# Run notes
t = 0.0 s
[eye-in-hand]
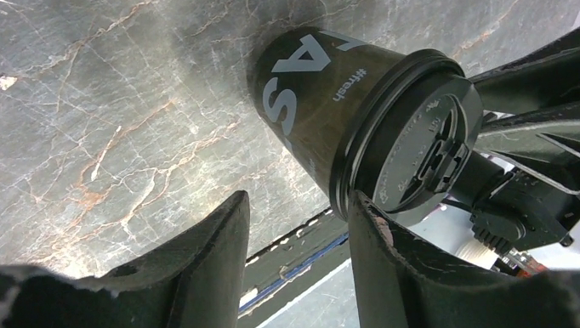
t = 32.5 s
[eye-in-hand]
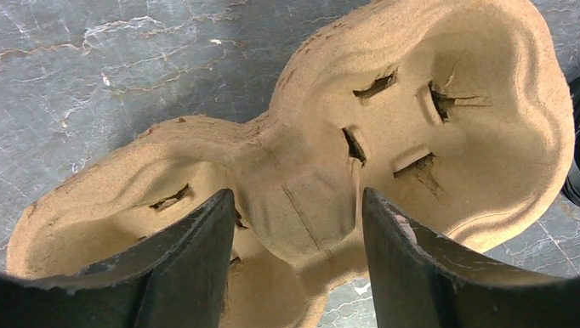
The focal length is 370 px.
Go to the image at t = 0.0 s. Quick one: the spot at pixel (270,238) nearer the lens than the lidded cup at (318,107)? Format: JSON {"result": false}
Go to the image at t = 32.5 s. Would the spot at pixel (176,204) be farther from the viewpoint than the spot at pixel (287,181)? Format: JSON {"result": true}
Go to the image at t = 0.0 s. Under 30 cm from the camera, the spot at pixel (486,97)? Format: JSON {"result": true}
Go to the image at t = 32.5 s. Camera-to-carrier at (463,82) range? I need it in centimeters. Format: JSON {"result_cm": 15.1}
